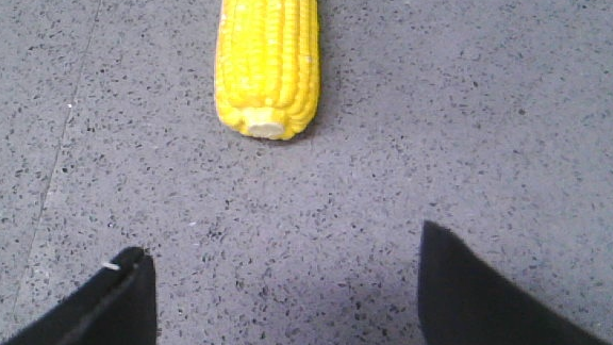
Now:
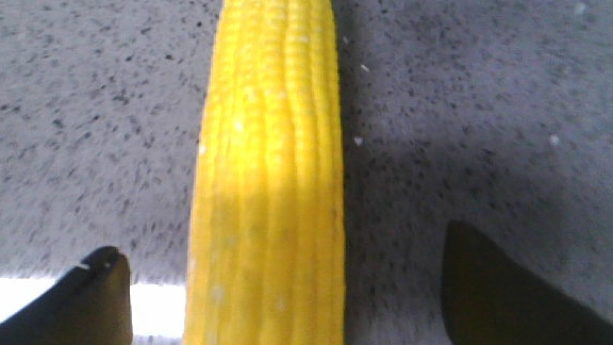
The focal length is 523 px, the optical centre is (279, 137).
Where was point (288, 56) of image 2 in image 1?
out of view
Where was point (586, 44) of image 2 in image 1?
out of view
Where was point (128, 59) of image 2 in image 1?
out of view
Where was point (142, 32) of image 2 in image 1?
out of view
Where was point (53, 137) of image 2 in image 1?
[130, 0]
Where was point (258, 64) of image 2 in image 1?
out of view
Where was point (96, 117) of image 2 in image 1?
out of view
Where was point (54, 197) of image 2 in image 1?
[128, 29]
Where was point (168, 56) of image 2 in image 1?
out of view
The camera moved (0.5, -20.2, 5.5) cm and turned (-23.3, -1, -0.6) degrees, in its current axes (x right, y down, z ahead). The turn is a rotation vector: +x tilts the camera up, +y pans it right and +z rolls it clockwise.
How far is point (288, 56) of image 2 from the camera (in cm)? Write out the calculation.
Match in image 1: out of view, so can't triangulate
Estimated depth ≈ 16.4 cm
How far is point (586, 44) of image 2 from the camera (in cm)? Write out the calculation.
Match in image 1: out of view, so can't triangulate
Estimated depth ≈ 20.2 cm
